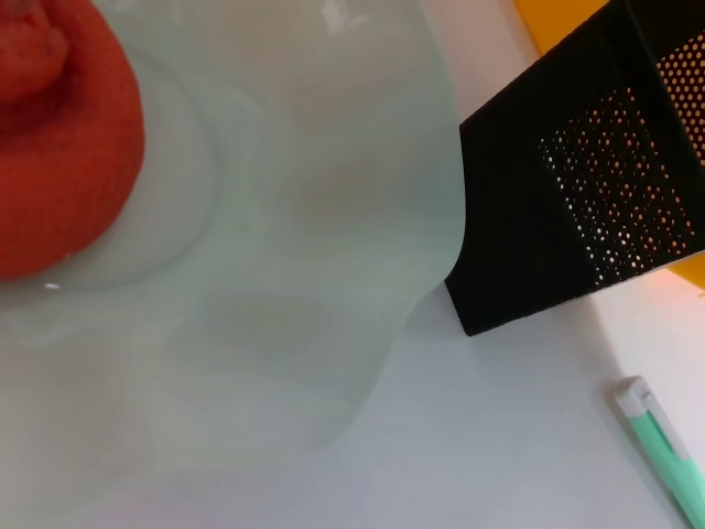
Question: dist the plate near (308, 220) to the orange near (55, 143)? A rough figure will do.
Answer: 4 in

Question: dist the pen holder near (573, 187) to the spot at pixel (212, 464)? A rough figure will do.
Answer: 5 in

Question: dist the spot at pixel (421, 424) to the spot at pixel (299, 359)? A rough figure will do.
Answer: 2 in

